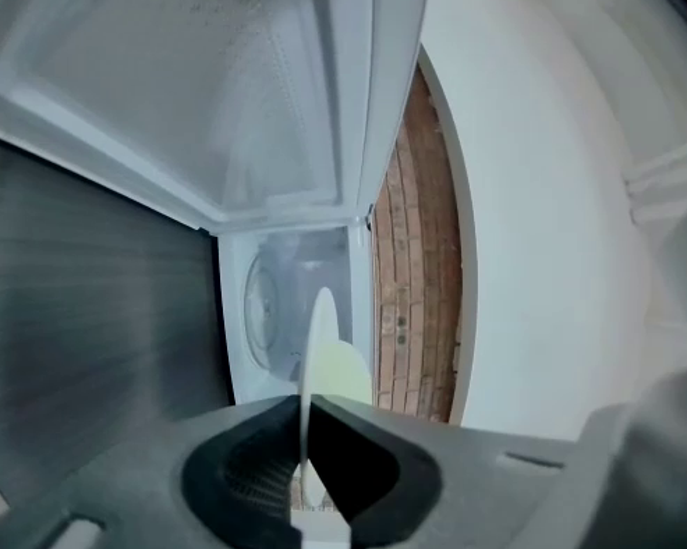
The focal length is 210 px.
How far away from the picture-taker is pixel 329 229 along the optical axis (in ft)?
1.036

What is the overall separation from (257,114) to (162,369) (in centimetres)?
27.7

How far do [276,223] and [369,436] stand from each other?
280 mm

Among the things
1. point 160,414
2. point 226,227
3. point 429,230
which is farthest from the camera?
point 429,230

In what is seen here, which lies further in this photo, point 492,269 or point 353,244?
point 492,269

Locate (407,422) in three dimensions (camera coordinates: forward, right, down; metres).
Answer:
(0.072, 0.028, 0.058)

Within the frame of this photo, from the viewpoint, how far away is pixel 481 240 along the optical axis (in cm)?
68.5

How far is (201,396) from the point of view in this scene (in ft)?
0.778

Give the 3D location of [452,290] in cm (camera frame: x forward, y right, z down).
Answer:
(80.0, 42.7, 5.6)

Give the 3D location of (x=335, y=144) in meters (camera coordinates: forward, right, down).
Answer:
(0.150, -0.004, -0.099)

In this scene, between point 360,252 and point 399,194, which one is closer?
point 360,252

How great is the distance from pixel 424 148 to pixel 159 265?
0.982 metres

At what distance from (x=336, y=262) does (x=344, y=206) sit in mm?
319

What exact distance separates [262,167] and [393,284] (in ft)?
2.272

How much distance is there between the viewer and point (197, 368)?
0.241 meters

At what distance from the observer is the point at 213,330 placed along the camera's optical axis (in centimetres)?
29.5

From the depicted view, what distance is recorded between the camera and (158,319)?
0.185 metres

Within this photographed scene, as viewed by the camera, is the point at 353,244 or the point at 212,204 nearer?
the point at 212,204

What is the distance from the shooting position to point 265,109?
0.107m

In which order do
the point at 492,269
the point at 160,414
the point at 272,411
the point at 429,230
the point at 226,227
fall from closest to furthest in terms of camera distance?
the point at 272,411
the point at 160,414
the point at 226,227
the point at 492,269
the point at 429,230

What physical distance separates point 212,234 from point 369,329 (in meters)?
0.284

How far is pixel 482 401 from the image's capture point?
26.54 inches

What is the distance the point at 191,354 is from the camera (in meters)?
0.234
